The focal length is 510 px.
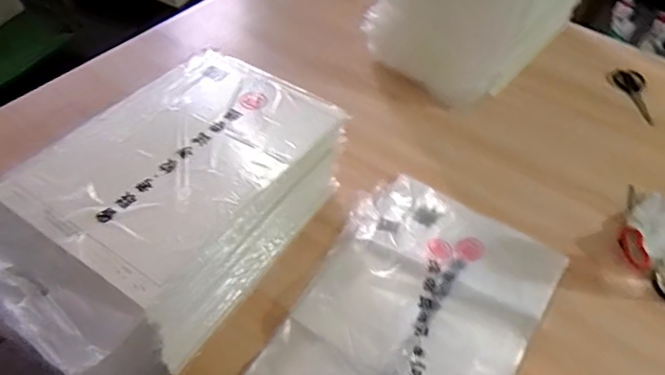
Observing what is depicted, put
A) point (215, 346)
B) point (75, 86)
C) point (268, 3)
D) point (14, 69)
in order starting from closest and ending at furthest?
point (215, 346)
point (75, 86)
point (268, 3)
point (14, 69)

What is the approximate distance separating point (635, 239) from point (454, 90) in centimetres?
42.0

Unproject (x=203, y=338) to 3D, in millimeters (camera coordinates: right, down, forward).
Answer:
(-169, 197, 657)

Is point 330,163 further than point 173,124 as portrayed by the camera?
Yes

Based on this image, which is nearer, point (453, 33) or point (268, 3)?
point (453, 33)

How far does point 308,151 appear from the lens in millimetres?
674

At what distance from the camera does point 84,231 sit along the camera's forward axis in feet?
1.853

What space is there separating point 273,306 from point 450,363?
0.250 m

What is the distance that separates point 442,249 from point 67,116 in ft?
2.190

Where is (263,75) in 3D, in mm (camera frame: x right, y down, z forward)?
(-104, -168, 770)

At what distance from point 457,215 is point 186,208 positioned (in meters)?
0.438

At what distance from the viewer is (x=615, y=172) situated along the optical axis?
0.905 meters

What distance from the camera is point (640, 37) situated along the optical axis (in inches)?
89.70

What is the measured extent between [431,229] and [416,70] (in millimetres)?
377

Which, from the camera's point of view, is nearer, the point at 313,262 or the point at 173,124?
the point at 173,124

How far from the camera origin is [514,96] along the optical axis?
1.015 meters

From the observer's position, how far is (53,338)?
0.501 meters

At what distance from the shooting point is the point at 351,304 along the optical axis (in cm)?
70.0

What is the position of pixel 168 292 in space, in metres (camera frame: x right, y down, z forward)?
(-0.172, 0.111, 0.531)

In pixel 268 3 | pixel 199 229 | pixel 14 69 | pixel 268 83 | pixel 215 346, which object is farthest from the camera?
pixel 14 69

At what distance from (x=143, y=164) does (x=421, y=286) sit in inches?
16.19

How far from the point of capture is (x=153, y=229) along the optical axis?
0.573 m

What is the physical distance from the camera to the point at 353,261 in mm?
756
